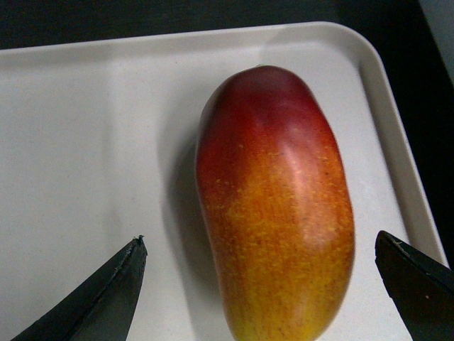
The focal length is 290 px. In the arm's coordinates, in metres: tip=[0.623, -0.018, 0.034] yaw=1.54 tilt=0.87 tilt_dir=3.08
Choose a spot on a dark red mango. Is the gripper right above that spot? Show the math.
Dark red mango: at (277, 206)
Spot straight below the gripper: (259, 241)
Gap right in the image ≈ 0.006 m
Gap up in the image ≈ 0.010 m
Image right, in the arm's axes = (cos(yaw), sin(yaw)) = (cos(1.54), sin(1.54)) = (0.031, 1.000)
Image up, in the arm's axes = (-sin(yaw), cos(yaw)) = (-1.000, 0.031)
Move = gap right × image right + gap up × image up = 0.006 × (0.031, 1.000) + 0.010 × (-1.000, 0.031) = (-0.010, 0.006) m
Goal = tip + move = (0.623, -0.018) + (-0.010, 0.006) = (0.613, -0.012) m
Length of the move = √((-0.010)² + 0.006²) = 0.012 m
Lined up (within 0.02 m)? 0.012 < 0.02, so yes
